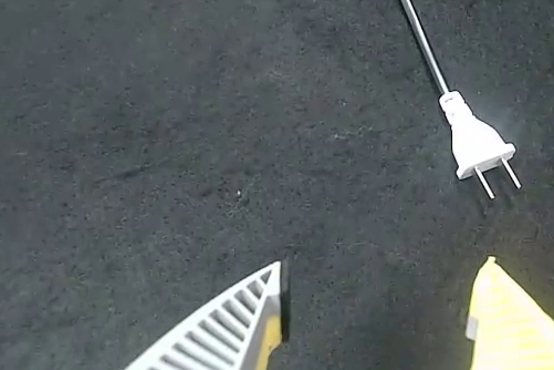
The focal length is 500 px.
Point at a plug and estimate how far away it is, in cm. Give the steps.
Pixel: (480, 150)
Endpoints: (453, 149), (501, 137)
Apparent span = √((501 - 453)² + (149 - 137)²) = 49 px
Physical span ≈ 2.0 cm
Distance from the camera = focal length × physical span / apparent span = 500 × 2.0 / 49 = 20.4 cm
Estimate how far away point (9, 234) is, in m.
0.20
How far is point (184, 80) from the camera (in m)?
0.23
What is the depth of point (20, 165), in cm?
20.8
